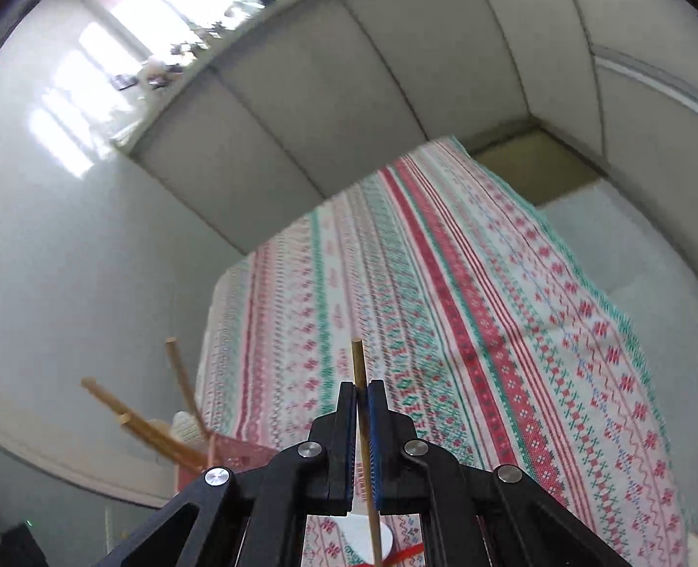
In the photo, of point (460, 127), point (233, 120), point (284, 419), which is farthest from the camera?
point (460, 127)

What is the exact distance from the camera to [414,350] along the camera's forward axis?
30.6cm

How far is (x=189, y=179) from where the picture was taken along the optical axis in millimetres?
893

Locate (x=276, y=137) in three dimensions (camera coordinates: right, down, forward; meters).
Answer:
(-0.228, -0.460, 0.848)

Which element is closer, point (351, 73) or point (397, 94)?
point (351, 73)

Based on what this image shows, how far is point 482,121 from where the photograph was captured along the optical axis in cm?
84.8

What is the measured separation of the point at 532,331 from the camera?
0.777 feet

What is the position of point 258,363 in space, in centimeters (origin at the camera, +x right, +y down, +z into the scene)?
(-14.0, 12.1, 43.7)

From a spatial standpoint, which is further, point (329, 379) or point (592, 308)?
point (329, 379)

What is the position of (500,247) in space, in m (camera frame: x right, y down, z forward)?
(0.174, -0.045, 0.315)

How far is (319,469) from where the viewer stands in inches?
2.82

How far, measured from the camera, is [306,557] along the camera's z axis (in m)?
0.215

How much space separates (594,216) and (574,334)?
0.611 meters

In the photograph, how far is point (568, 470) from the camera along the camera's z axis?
15.3 cm

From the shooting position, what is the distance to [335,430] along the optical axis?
0.088m

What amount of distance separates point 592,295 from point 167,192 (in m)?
1.151

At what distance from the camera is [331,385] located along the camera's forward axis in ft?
1.110

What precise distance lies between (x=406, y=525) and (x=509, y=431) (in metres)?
0.124

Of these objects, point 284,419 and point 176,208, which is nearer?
point 284,419

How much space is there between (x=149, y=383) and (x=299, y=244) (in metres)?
0.482

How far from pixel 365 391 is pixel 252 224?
105.7cm

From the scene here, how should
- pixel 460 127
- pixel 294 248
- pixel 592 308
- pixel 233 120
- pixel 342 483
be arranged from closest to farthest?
1. pixel 342 483
2. pixel 592 308
3. pixel 294 248
4. pixel 233 120
5. pixel 460 127

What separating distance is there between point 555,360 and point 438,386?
0.114m
